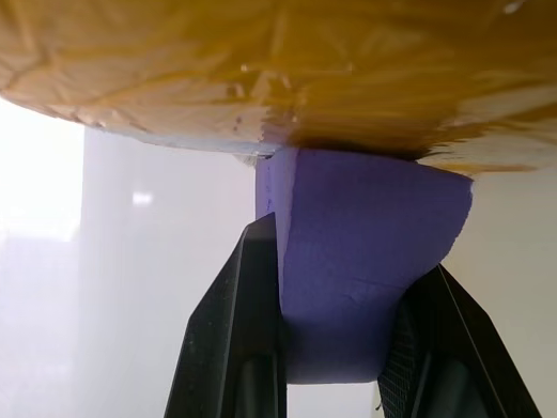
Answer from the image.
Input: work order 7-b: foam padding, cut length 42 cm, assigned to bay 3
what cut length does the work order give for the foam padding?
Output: the work order gives a cut length of 42 cm.
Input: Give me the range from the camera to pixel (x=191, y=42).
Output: Approximately 0.046 meters.
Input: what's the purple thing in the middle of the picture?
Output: a purple block
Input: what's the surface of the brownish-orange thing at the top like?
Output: shiny and wrinkled
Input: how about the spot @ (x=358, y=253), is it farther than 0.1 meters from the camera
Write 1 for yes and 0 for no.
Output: 0
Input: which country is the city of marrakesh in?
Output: marrakesh is in morocco.
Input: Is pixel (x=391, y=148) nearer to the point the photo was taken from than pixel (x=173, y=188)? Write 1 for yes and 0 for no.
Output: 1
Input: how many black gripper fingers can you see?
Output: two
